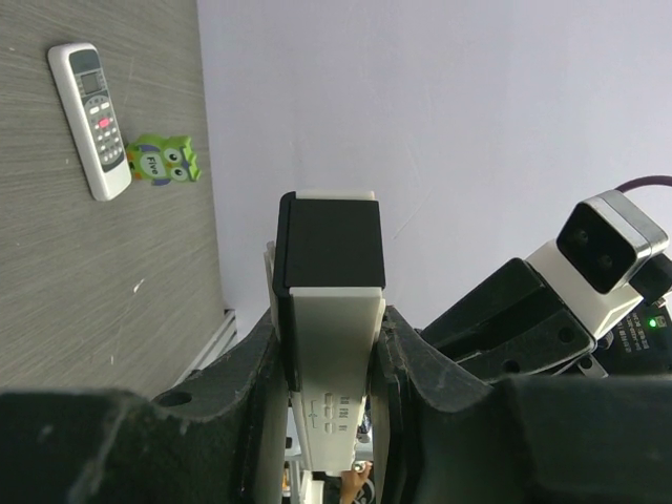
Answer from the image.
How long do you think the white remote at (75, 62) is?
13.2 centimetres
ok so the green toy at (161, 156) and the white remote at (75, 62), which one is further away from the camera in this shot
the green toy
